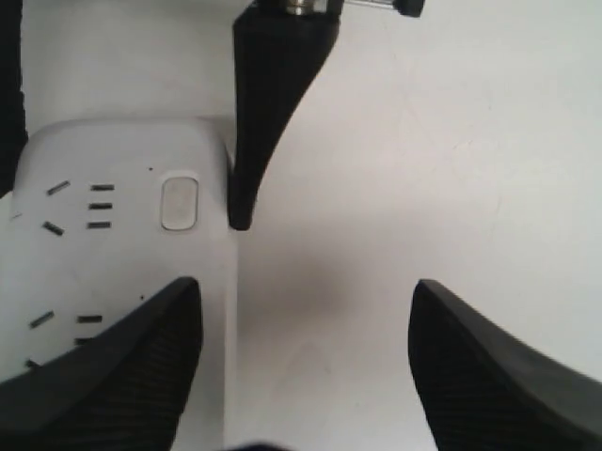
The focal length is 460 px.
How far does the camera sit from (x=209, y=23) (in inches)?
8.10

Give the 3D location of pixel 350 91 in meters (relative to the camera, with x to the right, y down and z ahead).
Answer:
(0.022, -0.049, 0.197)

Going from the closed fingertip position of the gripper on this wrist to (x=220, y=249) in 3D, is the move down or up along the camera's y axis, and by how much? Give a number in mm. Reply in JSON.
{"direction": "up", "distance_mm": 20}

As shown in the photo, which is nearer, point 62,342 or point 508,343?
point 508,343

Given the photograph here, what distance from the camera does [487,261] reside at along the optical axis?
0.177 metres

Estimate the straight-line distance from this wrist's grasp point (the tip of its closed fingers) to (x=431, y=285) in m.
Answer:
0.035

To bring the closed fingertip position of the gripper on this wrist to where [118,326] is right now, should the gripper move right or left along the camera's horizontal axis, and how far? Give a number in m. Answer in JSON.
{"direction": "left", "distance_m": 0.036}

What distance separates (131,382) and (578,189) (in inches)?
7.07

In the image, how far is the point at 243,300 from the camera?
172 millimetres

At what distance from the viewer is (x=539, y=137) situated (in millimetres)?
192

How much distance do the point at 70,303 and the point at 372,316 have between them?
101mm

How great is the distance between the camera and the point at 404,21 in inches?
8.17

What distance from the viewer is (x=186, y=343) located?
108 millimetres

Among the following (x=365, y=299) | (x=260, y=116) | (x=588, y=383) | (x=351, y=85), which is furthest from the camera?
(x=351, y=85)

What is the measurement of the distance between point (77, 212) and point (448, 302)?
0.387ft

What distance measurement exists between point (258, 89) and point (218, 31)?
3.92 inches

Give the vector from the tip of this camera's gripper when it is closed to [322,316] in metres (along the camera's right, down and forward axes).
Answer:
(0.007, 0.006, 0.050)

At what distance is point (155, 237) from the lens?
15.1 centimetres

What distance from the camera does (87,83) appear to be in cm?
19.7

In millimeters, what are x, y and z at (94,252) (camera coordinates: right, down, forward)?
(-65, 14, 149)

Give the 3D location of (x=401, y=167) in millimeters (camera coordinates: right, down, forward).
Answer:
(41, -16, 188)

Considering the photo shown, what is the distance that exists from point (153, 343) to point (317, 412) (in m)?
0.093

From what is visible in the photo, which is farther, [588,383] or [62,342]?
[62,342]

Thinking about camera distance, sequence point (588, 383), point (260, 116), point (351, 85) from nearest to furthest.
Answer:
point (588, 383) → point (260, 116) → point (351, 85)

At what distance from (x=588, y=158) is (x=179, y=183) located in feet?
0.529

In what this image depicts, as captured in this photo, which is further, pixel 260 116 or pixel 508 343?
pixel 260 116

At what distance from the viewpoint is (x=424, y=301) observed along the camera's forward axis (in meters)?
0.107
